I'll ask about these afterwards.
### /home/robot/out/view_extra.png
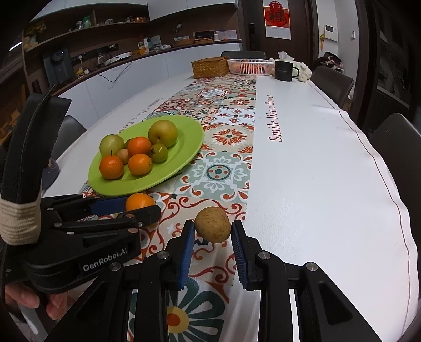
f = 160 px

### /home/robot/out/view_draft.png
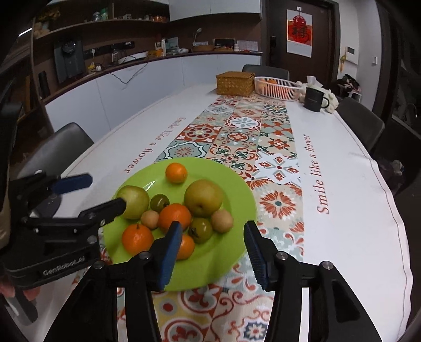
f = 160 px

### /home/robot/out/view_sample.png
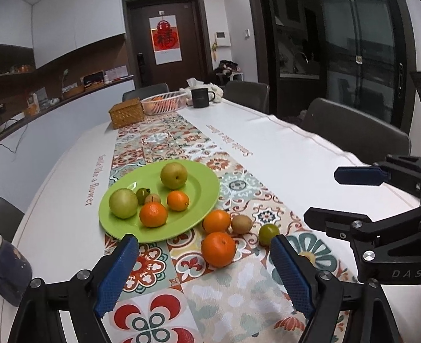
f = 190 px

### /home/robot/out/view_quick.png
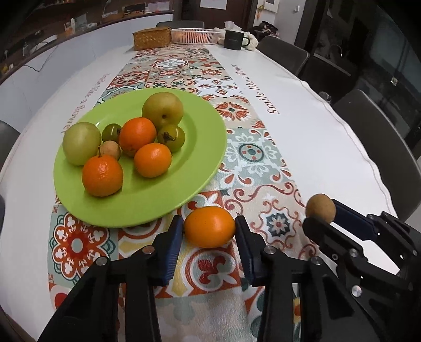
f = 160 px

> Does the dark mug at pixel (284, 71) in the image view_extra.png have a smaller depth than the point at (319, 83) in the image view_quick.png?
Yes.
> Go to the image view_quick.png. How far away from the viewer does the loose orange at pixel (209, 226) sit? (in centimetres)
10.5cm.
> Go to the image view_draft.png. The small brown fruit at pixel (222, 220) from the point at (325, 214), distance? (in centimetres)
17.2cm.
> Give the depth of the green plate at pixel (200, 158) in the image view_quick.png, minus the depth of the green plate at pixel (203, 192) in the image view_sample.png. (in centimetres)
-15.8cm.
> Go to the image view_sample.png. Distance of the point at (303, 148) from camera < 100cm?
Yes.
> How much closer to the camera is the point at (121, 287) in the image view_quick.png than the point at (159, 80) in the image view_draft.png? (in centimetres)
115.3cm.
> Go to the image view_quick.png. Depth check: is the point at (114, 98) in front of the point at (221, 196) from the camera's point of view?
No.
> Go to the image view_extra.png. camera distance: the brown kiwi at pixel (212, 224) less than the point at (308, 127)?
Yes.
